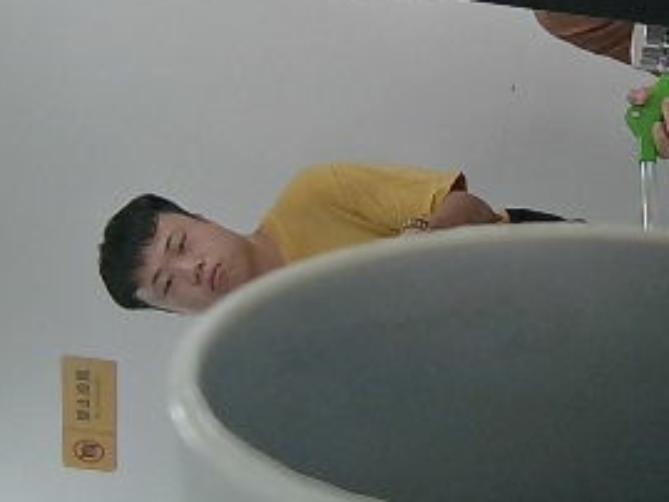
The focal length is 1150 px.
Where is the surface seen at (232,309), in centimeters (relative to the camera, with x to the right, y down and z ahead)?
(-1.1, 0.6, 13.2)

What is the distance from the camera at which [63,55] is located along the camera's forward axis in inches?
109.51

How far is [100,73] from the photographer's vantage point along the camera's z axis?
9.176ft

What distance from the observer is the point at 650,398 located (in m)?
0.15

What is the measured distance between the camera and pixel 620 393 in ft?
0.50

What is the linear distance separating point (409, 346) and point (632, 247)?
3.2 cm

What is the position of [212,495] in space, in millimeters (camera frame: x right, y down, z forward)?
(-10, 21, 105)

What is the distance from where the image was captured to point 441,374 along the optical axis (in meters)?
0.15

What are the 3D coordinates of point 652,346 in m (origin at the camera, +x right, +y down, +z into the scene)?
(0.042, 0.013, 0.149)

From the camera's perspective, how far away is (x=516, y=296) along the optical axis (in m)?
0.15

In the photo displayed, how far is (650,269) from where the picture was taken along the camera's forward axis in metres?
0.15

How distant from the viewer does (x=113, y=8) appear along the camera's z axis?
2.72 meters

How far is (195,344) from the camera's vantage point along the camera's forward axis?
12.8 cm
